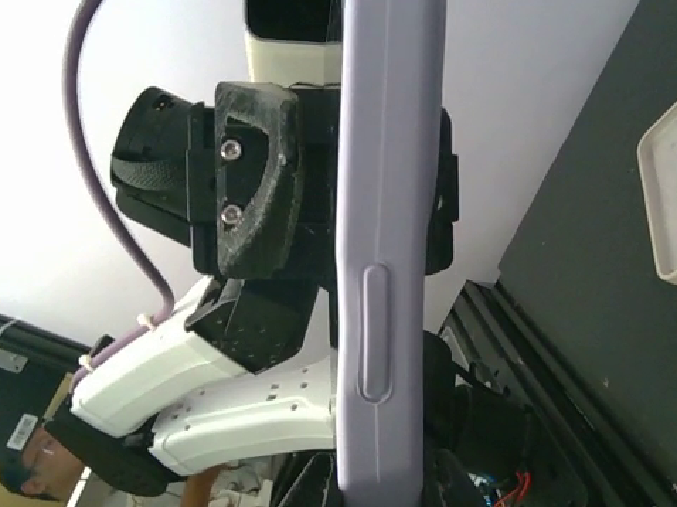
How far from the camera would you say the spot at (234, 156) is?
Answer: It's 17.8 cm away.
Which is closer to the camera if you compare the spot at (531, 228) and the spot at (411, 330)?
Answer: The spot at (411, 330), it seems.
I want to know how far the spot at (411, 330) is from the spot at (499, 60).
Answer: Roughly 61.8 cm in a straight line.
For this image, determine the depth of the spot at (669, 415).
Answer: 30.0 cm or so.
At what distance from the camera does the spot at (499, 60) appear?
Answer: Close to 62.3 cm.
The spot at (21, 169): less than 200 cm from camera? (yes/no)
Answer: yes
What's the range from the camera to the spot at (496, 357)?
Answer: Looks like 52.5 cm.
